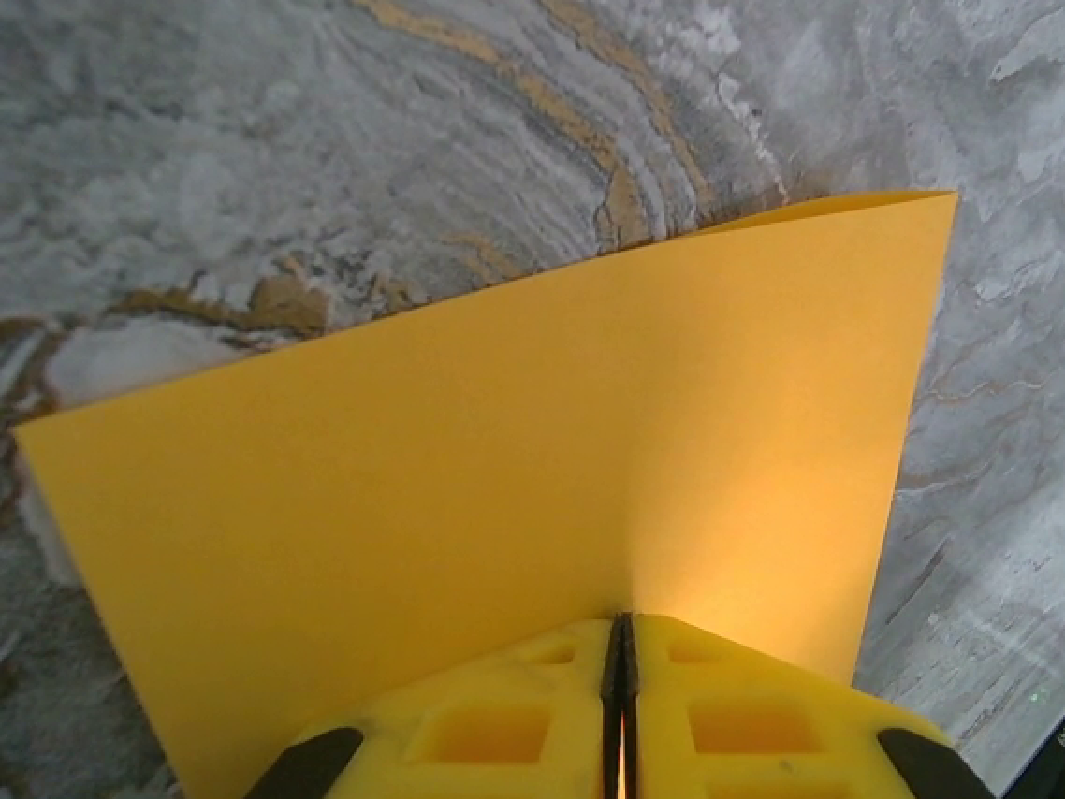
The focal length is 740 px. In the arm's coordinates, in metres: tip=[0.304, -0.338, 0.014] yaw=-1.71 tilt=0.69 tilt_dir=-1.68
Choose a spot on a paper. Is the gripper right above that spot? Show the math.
Paper: at (659, 429)
Going straight down, the gripper lands at: (612, 650)
Error right in the image ≈ 0.005 m
Error up in the image ≈ 0.032 m
Image right, in the arm's axes = (cos(yaw), sin(yaw)) = (cos(-1.71), sin(-1.71)) = (-0.139, -0.990)
Image up, in the arm's axes = (-sin(yaw), cos(yaw)) = (0.990, -0.139)
Move = error right * image right + error up * image up = 0.005 * (-0.139, -0.990) + 0.032 * (0.990, -0.139) = (0.031, -0.009) m
Target = tip + move = (0.304, -0.338) + (0.031, -0.009) = (0.335, -0.347) m
Distance to move = sqrt(0.031^2 + (-0.009)^2) = 0.032 m
Lined up (within 0.02 m)? 0.032 >= 0.02, so no
